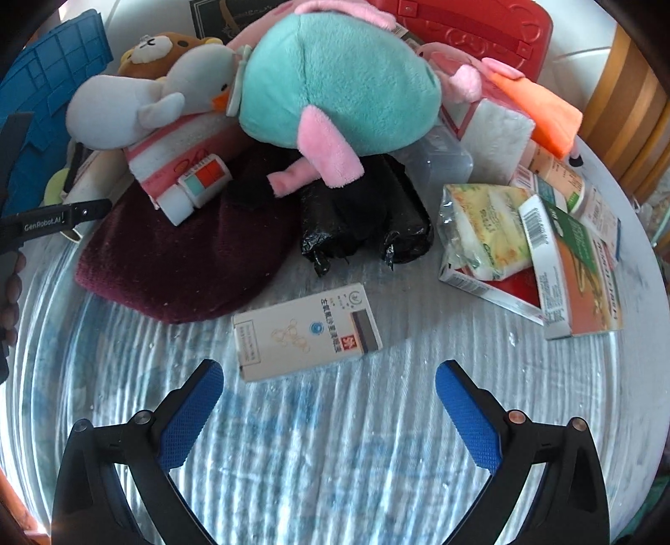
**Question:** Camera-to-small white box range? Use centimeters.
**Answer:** 10.5 centimeters

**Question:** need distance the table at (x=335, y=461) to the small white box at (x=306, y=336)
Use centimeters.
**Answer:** 6.8 centimeters

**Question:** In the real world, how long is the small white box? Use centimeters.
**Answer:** 6.0 centimeters

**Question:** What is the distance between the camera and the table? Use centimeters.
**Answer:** 10.7 centimeters

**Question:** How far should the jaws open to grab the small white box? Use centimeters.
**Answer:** 3.0 centimeters

